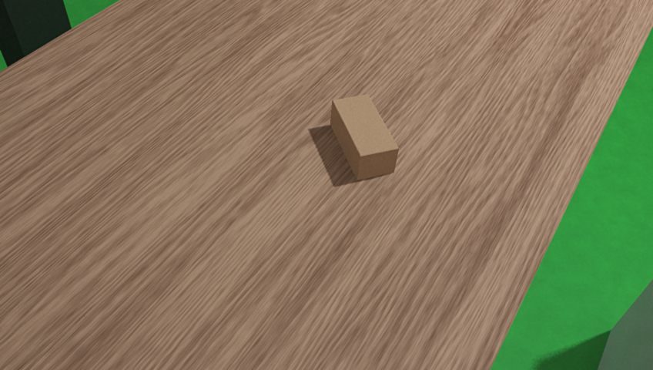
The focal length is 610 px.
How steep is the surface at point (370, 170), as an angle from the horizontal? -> ~90°
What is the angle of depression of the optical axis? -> ~48°
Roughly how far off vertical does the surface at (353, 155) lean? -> ~0°
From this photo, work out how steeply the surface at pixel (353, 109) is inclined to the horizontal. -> ~0°
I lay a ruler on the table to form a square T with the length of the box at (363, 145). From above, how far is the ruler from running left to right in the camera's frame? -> ~22°
